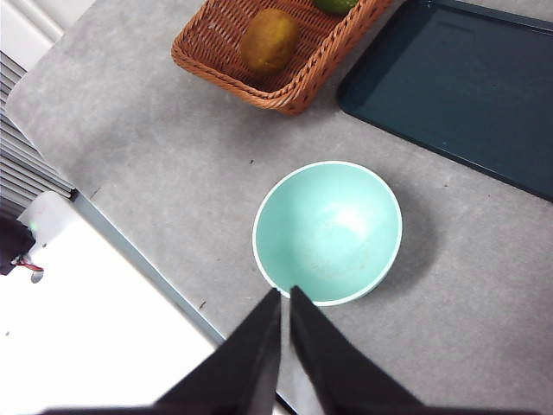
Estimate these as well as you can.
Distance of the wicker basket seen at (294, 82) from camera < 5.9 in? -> No.
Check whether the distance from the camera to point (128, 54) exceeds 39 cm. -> Yes.
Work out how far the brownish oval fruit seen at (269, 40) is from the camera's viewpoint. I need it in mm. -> 426
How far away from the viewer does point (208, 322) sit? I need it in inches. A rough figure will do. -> 15
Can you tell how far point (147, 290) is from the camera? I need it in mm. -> 402
